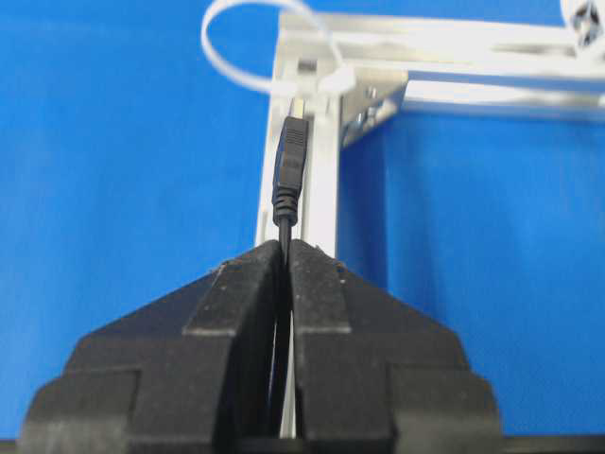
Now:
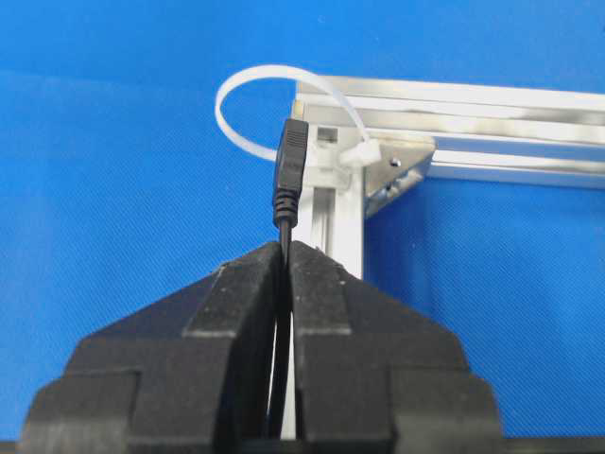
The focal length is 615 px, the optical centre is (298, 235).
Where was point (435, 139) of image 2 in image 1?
[407, 72]
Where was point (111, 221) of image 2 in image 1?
[105, 152]
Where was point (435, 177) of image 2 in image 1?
[410, 110]
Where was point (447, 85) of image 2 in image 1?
[420, 21]
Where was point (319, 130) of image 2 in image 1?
[301, 60]
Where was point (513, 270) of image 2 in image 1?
[480, 193]
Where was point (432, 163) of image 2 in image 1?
[405, 94]
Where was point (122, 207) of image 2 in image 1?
[116, 139]
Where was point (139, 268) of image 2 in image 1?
[132, 193]
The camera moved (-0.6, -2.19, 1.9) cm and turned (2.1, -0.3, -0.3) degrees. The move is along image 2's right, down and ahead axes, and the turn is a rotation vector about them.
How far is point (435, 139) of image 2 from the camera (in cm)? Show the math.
Match in image 1: (407, 72)
Lens distortion: small
With the camera's turn undone = (407, 72) rotated by (-2.1, 0.3, 0.3) degrees = (410, 96)
Disparity in y = 96 - 139 = -43 px
Pixels from centre = 96 - 235 = -139 px
Depth = (focal length · move down - pixels from centre · move ahead) / disparity = (615 · (-2.19) - (-139) · 1.9) / (-43) = (-1346.85 - (-264.1)) / (-43) = -1082.75 / (-43) = 25.2 cm
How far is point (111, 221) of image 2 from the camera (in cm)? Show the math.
Match in image 1: (105, 152)
Lens distortion: small
With the camera's turn undone = (105, 152) rotated by (-2.1, 0.3, 0.3) degrees = (110, 174)
Disparity in y = 174 - 221 = -47 px
Pixels from centre = 174 - 235 = -61 px
Depth = (focal length · move down - pixels from centre · move ahead) / disparity = (615 · (-2.19) - (-61) · 1.9) / (-47) = (-1346.85 - (-115.9)) / (-47) = -1230.95 / (-47) = 26.2 cm
